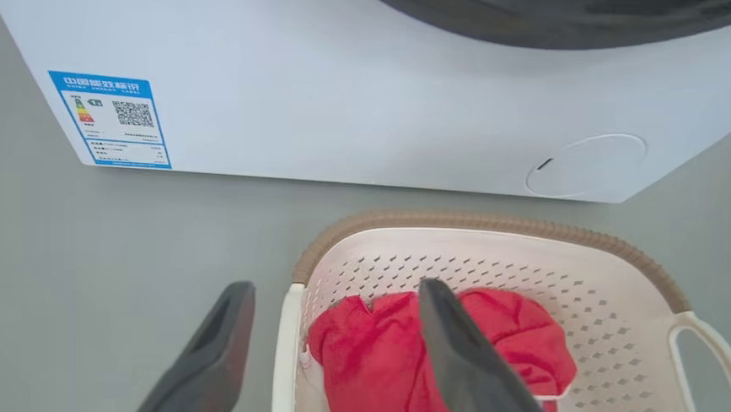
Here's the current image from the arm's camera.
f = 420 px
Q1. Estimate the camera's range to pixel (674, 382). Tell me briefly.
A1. The camera sees pixel (674, 382) at a depth of 28.7 cm.

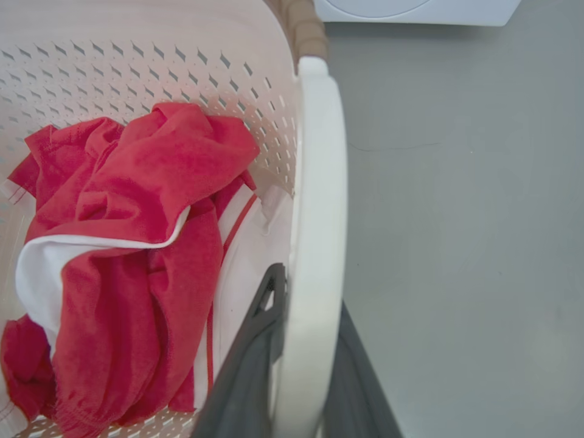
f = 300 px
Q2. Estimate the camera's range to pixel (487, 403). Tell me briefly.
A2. The camera sees pixel (487, 403) at a depth of 20.8 cm.

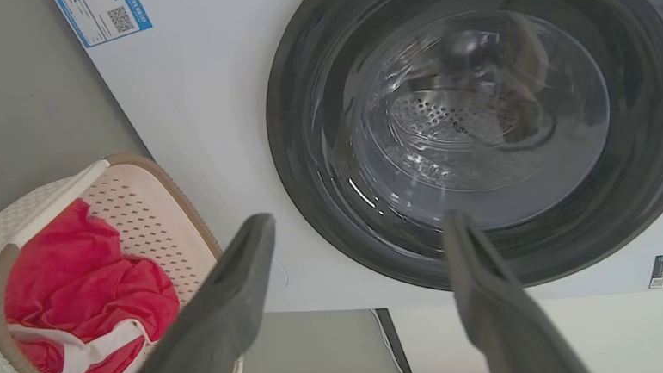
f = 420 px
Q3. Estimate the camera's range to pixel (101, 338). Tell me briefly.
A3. The camera sees pixel (101, 338) at a depth of 44.7 cm.

